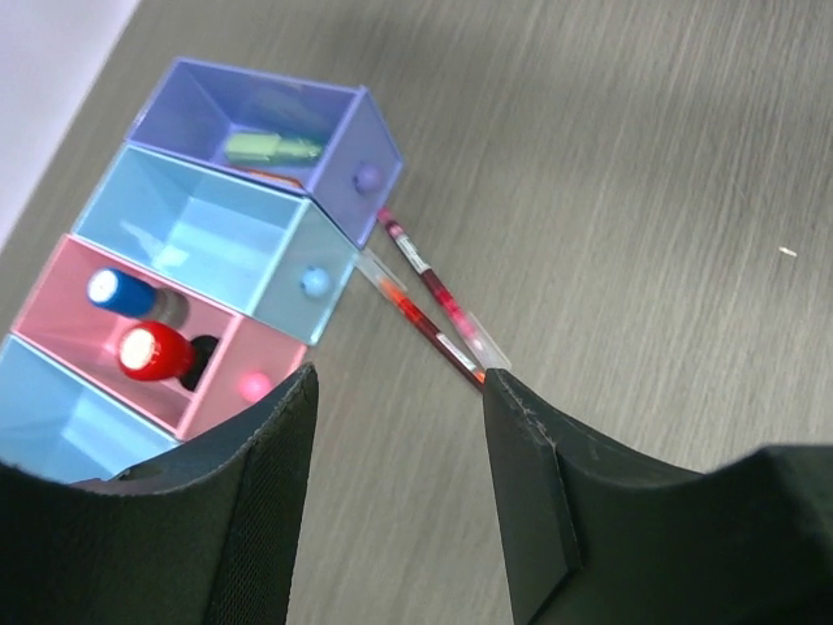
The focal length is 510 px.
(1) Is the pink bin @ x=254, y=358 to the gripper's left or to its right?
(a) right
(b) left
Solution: b
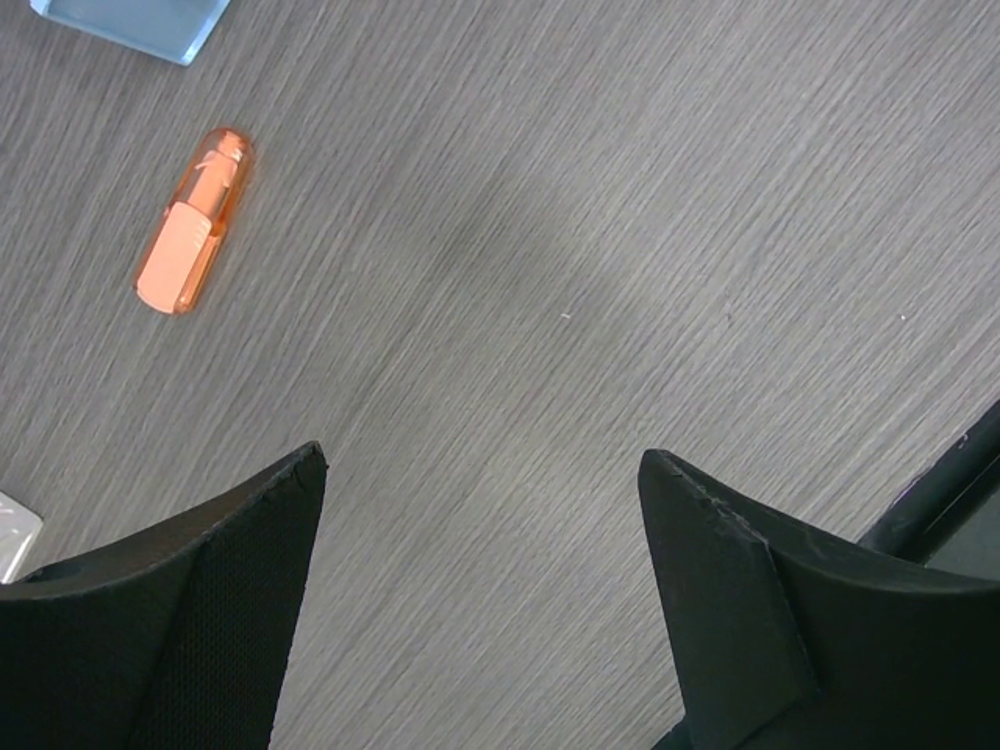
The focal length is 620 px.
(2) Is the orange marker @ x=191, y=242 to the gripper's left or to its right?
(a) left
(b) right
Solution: a
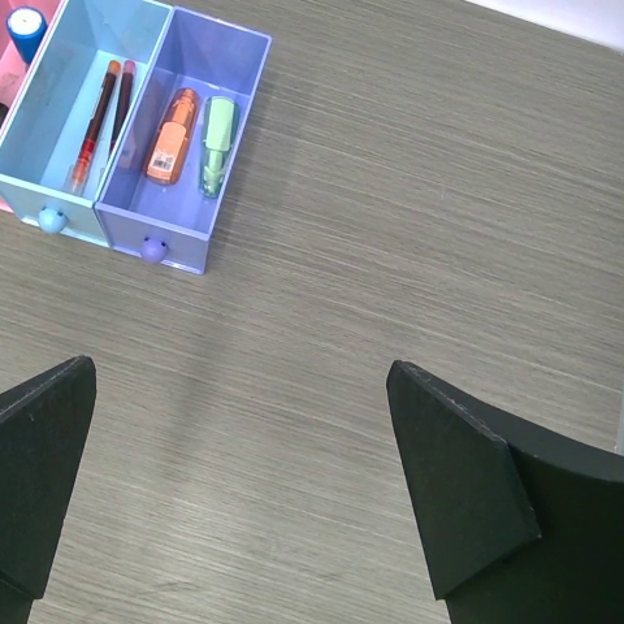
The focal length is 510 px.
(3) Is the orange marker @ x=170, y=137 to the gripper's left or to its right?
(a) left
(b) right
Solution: a
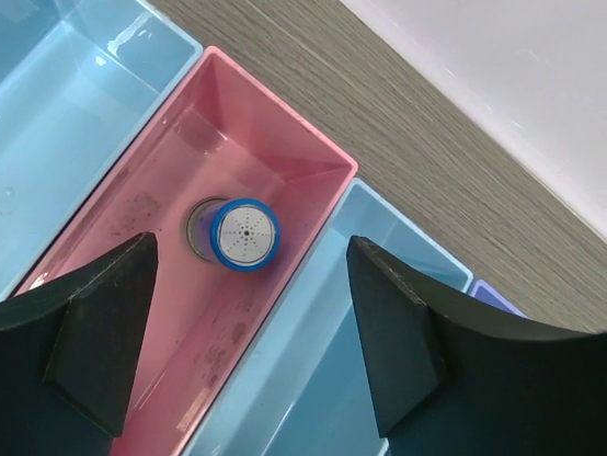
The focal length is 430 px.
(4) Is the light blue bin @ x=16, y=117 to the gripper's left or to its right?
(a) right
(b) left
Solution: b
